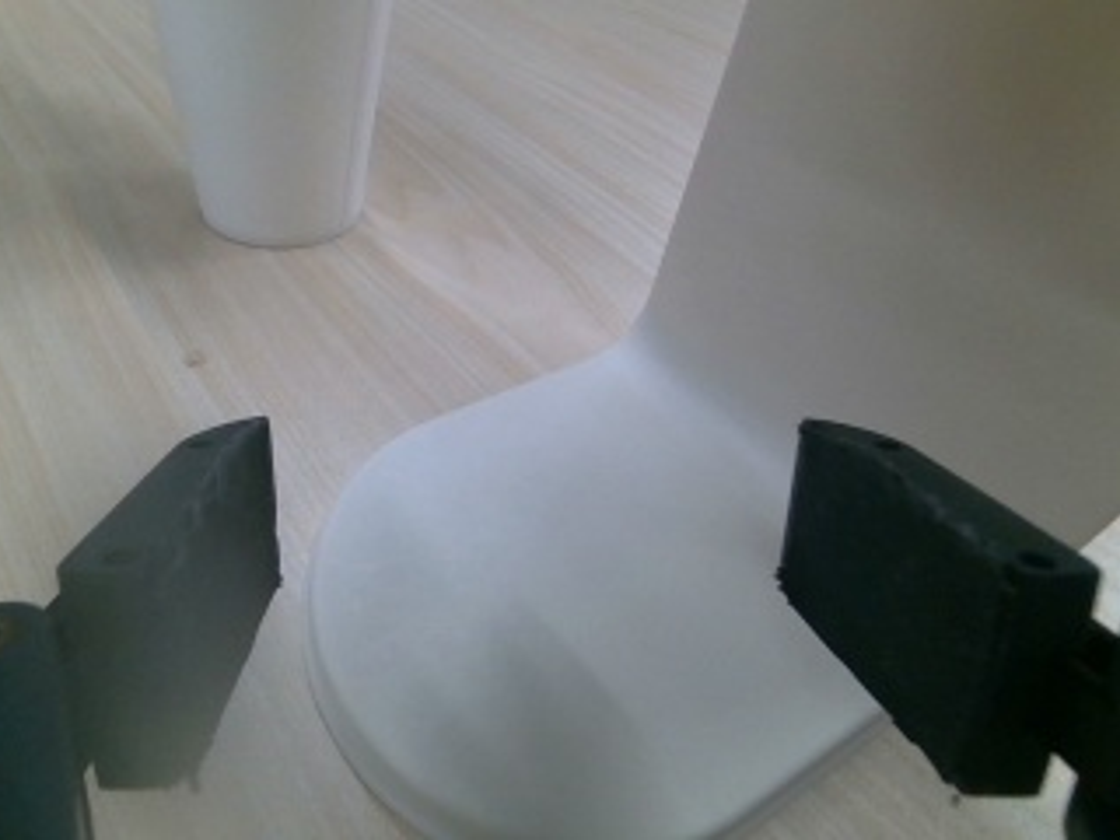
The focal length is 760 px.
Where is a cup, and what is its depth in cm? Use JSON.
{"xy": [274, 113], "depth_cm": 21.4}
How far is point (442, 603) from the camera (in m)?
0.147
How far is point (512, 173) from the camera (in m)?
0.305
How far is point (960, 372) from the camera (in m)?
0.143
